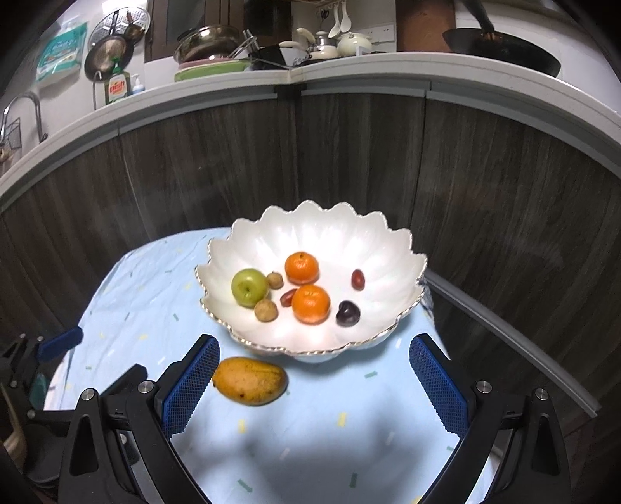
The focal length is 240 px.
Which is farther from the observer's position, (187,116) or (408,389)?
(187,116)

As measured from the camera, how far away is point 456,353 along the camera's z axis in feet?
1.412

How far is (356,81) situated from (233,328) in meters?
0.471

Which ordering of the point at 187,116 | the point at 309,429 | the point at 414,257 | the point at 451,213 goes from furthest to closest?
the point at 187,116
the point at 451,213
the point at 414,257
the point at 309,429

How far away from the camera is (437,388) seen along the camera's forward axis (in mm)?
77

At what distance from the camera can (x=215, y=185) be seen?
0.535 meters

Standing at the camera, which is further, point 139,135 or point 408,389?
point 139,135

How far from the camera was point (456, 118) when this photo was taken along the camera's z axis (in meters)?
0.255

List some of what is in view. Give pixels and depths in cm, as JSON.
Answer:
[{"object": "white scalloped bowl", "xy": [318, 229], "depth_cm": 39.8}, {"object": "white counter", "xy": [349, 65], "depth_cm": 32.6}, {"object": "yellow mango", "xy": [250, 380], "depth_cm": 20.0}, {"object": "green apple", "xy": [249, 288], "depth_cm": 28.1}]

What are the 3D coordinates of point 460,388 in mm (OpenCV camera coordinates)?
(51, 43, 65)

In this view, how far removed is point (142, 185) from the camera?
41.7cm

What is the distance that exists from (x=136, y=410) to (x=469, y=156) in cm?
41.6

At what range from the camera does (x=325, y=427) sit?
18.8cm

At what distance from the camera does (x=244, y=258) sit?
356mm

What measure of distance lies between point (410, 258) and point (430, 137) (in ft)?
0.668

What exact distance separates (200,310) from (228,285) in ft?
0.191

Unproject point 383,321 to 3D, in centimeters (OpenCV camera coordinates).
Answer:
(7.7, 6.0, 25.4)

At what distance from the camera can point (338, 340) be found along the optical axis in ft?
0.843
